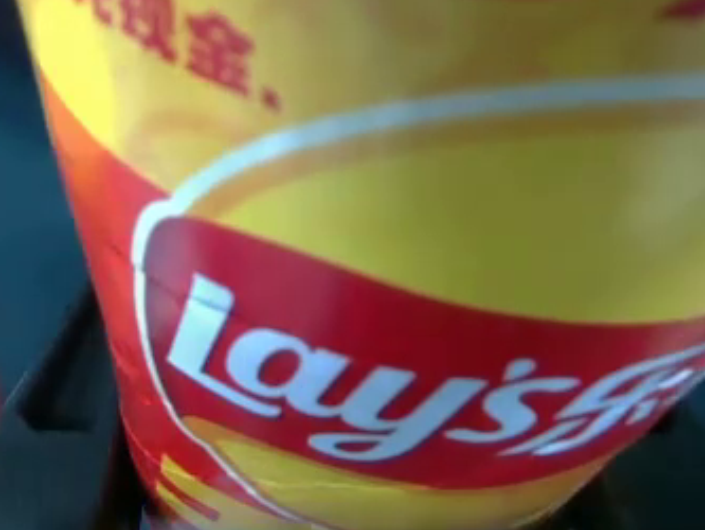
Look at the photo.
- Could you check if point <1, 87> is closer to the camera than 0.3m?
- No.
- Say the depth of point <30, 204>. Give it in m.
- 0.435m.
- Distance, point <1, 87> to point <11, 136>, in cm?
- 3.6cm.
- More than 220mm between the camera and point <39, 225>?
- Yes.
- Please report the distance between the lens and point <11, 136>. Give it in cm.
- 45.7cm.
